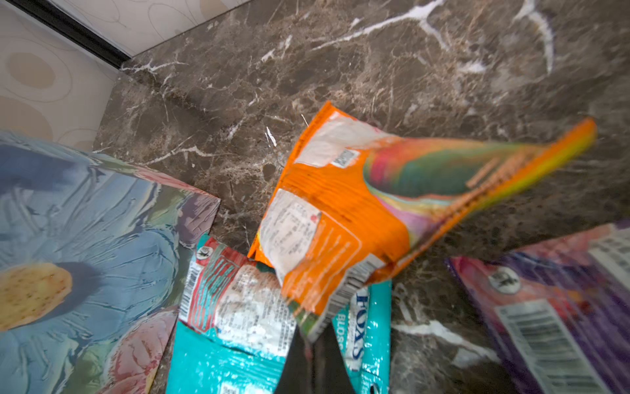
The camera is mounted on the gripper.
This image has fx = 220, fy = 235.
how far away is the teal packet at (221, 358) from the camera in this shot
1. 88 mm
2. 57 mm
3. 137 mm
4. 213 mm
3
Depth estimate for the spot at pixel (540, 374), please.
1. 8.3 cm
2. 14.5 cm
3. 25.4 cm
1
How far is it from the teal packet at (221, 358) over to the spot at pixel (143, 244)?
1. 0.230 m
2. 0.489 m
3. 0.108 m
3
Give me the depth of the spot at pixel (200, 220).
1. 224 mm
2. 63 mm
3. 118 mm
1
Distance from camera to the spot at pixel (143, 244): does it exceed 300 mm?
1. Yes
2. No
2
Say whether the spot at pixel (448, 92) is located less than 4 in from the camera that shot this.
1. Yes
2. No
2
